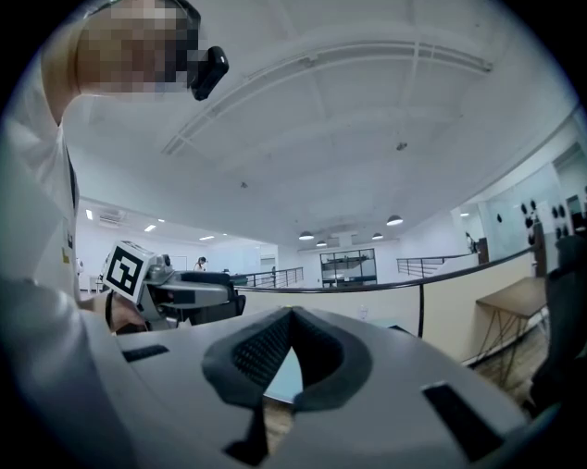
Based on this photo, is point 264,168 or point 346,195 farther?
point 346,195

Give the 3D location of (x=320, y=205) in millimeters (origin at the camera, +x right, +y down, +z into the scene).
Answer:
(1044, -1099, 5243)

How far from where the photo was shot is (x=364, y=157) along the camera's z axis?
297.1cm

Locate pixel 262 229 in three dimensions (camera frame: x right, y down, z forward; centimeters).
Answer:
(-110.8, -16.5, 492.7)

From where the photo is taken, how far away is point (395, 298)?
0.945 meters

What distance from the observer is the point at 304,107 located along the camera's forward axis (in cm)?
182.0

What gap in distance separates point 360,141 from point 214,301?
136.90 inches

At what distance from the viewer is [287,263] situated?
704.2 centimetres

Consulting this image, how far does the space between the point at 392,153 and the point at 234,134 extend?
3.539 meters

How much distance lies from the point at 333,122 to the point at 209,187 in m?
3.024

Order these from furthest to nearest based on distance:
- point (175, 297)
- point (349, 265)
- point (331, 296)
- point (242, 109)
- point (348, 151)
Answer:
point (349, 265)
point (348, 151)
point (242, 109)
point (331, 296)
point (175, 297)

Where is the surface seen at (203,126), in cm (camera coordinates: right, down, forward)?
(-144.4, -174.3, 168.3)

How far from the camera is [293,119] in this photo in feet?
6.707

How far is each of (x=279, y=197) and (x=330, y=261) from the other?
5.077m

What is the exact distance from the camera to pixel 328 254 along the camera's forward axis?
8.027 m

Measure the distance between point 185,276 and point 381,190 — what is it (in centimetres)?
546.1

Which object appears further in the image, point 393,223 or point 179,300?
point 393,223

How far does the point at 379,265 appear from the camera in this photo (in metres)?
6.948

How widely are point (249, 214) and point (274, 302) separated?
3430 millimetres

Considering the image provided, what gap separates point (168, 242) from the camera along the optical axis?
17.439ft

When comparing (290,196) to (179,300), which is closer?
(179,300)

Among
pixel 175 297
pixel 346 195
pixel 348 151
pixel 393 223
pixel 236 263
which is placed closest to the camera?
pixel 175 297

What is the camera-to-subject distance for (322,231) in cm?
767.0
